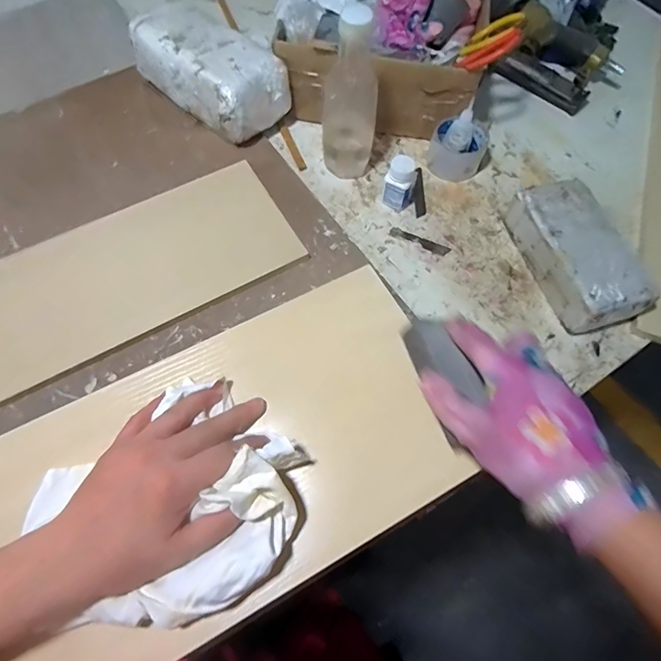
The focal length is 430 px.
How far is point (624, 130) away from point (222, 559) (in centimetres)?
90.3

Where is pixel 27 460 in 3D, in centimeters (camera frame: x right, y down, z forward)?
(-23.0, 9.9, 32.3)

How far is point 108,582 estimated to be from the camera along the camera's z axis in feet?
0.833

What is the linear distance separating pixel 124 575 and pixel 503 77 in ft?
3.135

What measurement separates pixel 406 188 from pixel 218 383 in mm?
427

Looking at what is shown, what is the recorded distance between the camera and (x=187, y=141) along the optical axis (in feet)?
2.286

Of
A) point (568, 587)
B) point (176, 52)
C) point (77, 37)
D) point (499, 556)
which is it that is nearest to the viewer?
point (176, 52)

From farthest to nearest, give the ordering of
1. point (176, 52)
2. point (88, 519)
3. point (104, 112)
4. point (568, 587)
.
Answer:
1. point (568, 587)
2. point (104, 112)
3. point (176, 52)
4. point (88, 519)

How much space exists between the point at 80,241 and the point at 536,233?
65.0 cm

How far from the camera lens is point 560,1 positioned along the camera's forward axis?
81.7 centimetres

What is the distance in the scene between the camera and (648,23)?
883 mm

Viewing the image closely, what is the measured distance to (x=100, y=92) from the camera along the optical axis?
29.40 inches

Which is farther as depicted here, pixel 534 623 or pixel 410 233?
pixel 534 623

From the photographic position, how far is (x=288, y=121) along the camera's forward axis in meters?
0.725

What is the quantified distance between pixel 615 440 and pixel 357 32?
62.14 inches

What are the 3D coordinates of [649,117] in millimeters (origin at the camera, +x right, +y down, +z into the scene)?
(572, -383, 762)

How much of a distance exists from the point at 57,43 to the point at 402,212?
0.760 meters

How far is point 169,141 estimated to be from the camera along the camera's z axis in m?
0.695

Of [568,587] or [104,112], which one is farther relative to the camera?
[568,587]

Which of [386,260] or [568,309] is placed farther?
[386,260]

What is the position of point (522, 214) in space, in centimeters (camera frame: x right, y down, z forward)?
(27.1, -16.3, 59.9)

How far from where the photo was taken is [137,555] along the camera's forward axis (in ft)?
0.822

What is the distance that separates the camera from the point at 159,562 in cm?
25.7
